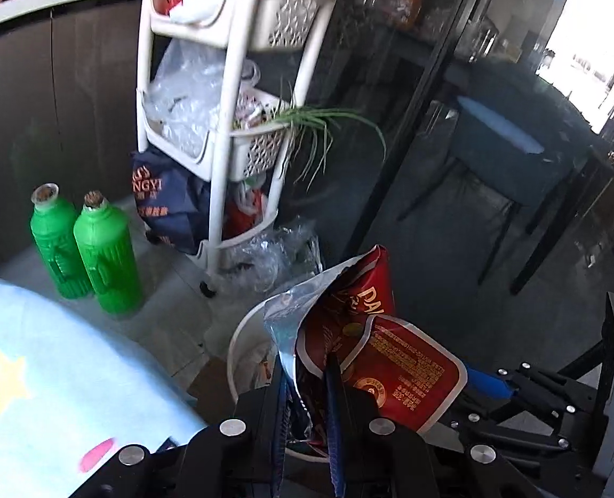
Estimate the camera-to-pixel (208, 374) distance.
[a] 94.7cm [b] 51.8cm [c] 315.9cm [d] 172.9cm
b
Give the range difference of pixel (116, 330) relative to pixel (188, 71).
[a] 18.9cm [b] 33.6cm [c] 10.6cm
c
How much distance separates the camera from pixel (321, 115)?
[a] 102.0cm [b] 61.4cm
b
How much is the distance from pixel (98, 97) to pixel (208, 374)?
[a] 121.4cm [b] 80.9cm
b
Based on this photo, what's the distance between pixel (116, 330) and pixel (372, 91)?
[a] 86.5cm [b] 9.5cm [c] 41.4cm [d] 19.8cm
a
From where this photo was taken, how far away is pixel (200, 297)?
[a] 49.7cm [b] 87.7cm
b
